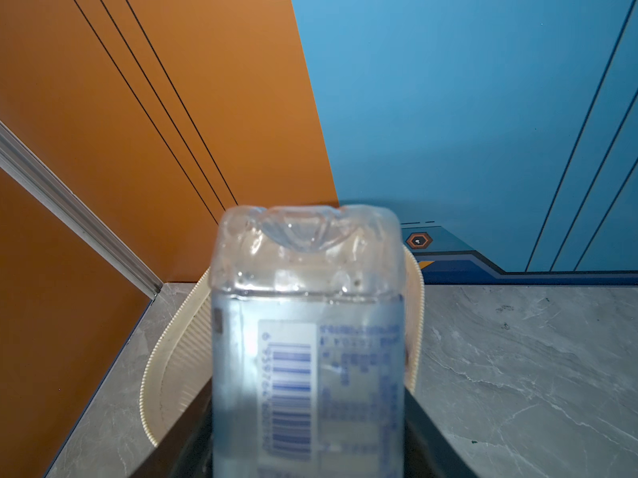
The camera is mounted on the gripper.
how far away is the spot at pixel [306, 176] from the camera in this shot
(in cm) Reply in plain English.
The range from the camera to the spot at pixel [306, 176] is 45.8 cm.
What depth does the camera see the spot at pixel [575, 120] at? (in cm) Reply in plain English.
The camera is separated from the spot at pixel [575, 120] by 34.1 cm.
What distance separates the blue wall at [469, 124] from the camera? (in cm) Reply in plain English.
In this image, the depth of the blue wall at [469, 124] is roughly 36.1 cm.
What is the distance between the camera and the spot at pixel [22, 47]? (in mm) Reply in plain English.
Looking through the camera, the spot at pixel [22, 47] is about 367 mm away.
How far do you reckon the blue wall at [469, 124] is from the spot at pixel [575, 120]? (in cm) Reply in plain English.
The distance from the blue wall at [469, 124] to the spot at pixel [575, 120] is 11.6 cm.
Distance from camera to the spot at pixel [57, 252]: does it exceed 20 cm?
Yep
